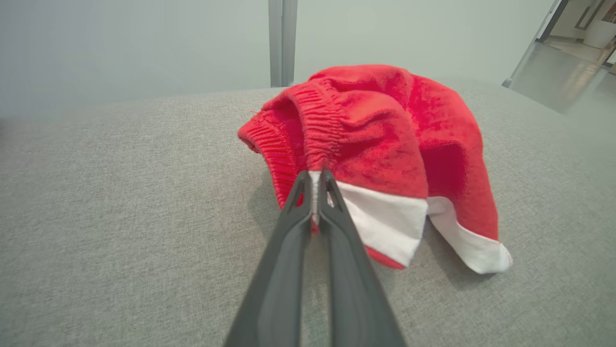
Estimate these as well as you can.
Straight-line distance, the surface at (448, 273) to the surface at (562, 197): 18.3 cm.
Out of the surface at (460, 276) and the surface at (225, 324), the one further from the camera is the surface at (460, 276).
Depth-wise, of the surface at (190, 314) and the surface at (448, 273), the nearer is the surface at (190, 314).
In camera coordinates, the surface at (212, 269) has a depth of 15.1 cm.
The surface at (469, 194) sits 13.6 cm from the camera.
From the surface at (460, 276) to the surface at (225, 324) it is 15.8 cm.
